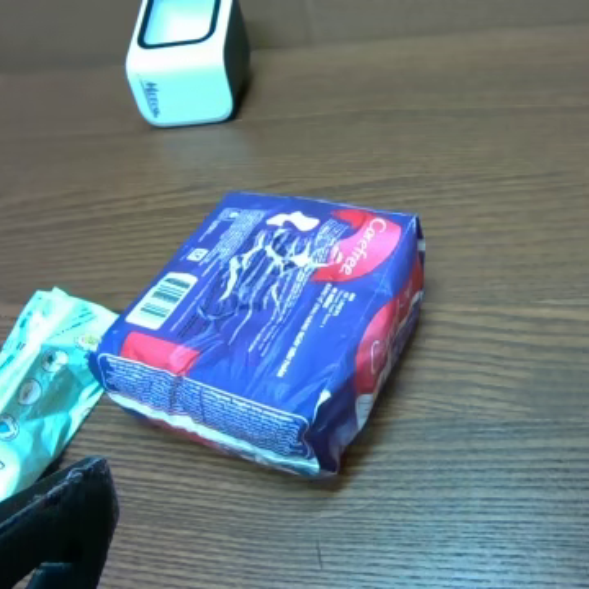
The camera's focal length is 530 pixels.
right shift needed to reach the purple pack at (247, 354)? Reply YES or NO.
NO

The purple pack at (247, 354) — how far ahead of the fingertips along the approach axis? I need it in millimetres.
114

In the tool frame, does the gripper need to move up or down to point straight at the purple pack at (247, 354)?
down

